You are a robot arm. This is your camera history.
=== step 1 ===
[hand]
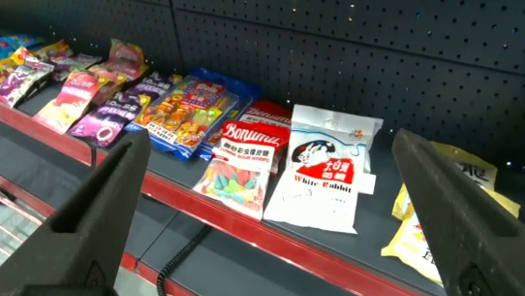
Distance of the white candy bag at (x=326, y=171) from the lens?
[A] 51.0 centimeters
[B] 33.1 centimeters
A
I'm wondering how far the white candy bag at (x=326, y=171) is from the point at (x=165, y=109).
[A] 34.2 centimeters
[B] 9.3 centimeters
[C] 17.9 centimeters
A
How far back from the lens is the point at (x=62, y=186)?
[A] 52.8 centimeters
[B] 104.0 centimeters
B
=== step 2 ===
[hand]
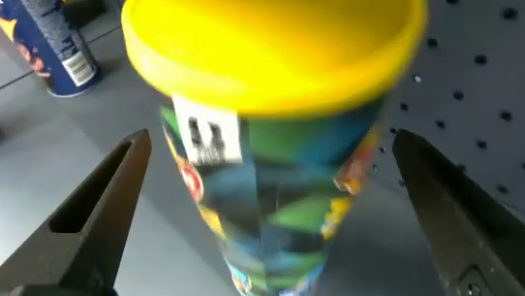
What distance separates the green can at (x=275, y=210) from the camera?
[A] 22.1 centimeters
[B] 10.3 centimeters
B
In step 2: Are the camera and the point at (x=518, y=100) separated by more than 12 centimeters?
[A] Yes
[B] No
A
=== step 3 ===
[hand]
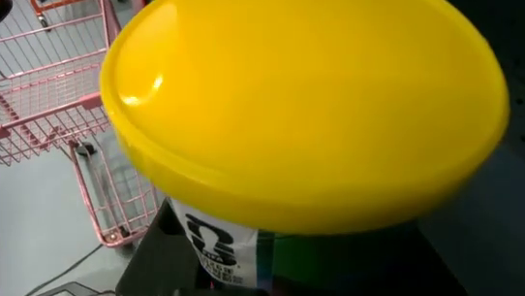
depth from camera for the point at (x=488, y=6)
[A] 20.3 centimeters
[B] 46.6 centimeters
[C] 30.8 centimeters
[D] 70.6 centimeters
C
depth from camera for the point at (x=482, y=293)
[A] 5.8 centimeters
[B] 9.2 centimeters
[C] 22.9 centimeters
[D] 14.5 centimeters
C
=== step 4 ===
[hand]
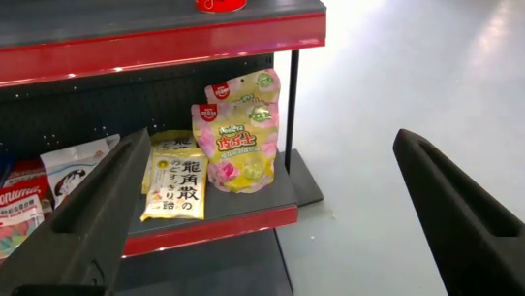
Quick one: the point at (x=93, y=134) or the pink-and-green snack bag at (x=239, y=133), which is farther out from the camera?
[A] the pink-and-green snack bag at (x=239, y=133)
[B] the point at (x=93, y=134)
B
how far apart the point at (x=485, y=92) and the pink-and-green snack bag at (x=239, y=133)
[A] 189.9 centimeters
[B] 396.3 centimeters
A
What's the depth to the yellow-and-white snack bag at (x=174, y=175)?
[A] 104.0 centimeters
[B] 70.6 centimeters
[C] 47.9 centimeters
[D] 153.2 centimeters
B
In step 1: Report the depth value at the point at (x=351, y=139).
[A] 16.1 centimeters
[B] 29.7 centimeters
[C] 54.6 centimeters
C
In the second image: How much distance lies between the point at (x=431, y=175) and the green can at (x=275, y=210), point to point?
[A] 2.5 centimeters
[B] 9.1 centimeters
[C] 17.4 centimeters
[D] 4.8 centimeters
D
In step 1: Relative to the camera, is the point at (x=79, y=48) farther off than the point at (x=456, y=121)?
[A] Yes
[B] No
A
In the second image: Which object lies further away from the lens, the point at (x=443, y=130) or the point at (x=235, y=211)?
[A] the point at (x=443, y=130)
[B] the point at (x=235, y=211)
A
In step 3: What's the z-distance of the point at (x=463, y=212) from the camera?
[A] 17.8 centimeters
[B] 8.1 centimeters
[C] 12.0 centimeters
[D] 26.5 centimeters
D
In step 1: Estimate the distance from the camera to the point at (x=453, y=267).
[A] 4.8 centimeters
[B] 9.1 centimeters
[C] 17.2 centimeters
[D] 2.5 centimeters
B
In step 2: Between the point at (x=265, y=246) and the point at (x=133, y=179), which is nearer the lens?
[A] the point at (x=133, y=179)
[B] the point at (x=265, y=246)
A
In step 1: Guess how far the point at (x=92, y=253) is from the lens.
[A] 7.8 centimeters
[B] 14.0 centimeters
A
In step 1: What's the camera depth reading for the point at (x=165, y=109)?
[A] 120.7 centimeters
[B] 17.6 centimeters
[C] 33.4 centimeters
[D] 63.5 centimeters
D
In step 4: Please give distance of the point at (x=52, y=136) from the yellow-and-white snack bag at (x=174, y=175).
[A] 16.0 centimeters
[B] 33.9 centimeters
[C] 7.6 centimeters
B
